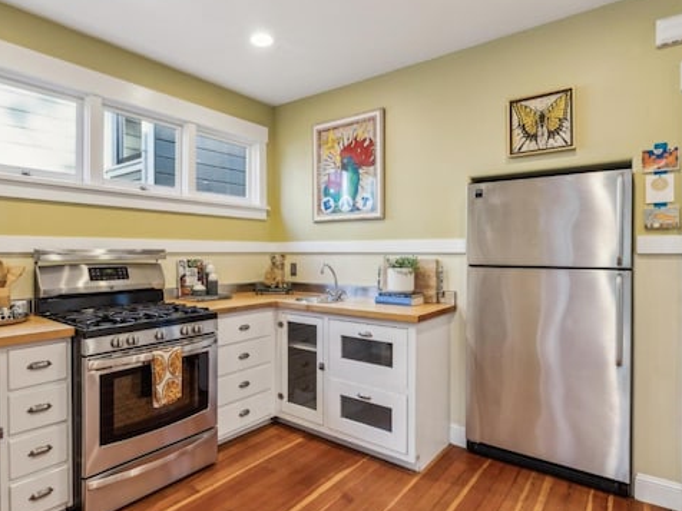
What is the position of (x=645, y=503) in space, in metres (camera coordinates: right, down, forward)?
(1.48, 1.22, 2.24)

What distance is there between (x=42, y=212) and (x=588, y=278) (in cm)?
300

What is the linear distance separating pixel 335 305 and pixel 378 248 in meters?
0.67

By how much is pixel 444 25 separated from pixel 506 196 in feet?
3.48

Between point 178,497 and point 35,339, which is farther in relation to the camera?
point 178,497

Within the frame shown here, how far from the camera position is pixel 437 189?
2.99 meters

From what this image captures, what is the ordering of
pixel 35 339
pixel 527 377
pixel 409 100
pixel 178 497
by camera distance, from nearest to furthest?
pixel 35 339, pixel 178 497, pixel 527 377, pixel 409 100

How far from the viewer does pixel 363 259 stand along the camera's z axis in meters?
3.32

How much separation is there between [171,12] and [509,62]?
1993mm

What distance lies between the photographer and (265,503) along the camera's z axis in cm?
210

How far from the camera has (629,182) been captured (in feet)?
7.48

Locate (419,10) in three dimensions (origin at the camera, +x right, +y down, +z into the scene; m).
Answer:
(0.42, -1.34, 2.44)

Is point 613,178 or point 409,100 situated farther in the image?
point 409,100

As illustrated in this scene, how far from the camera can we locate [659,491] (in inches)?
87.8

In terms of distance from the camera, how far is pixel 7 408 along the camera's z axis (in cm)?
170

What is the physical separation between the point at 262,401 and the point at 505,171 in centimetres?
218

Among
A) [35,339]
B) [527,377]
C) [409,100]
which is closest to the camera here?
[35,339]

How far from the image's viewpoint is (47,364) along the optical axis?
1.82 m

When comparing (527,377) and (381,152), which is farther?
(381,152)

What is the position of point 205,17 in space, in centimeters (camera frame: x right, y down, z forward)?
(-77, -134, 239)

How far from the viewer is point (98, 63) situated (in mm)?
2564

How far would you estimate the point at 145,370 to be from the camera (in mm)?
2104

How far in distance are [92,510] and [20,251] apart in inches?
54.1
